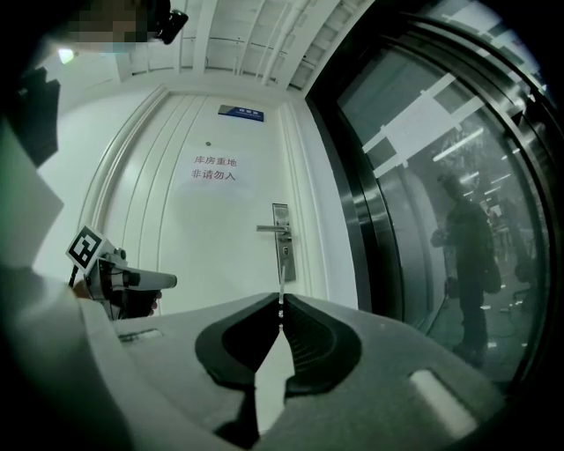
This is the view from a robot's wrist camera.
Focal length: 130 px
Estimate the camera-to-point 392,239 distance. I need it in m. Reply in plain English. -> In camera coordinates, point 392,239 has a depth of 0.530 meters.
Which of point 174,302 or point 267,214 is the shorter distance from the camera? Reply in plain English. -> Point 174,302 and point 267,214 differ in depth, and the closer of them is point 174,302.
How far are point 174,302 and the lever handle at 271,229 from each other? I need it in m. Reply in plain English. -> Straight-line distance, point 174,302 to the lever handle at 271,229: 0.421 meters.
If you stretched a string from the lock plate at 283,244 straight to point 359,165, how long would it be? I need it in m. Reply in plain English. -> The lock plate at 283,244 and point 359,165 are 0.644 meters apart.
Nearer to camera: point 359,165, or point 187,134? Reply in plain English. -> Between point 187,134 and point 359,165, the nearer to the camera turns out to be point 187,134.
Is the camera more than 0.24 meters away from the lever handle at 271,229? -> yes
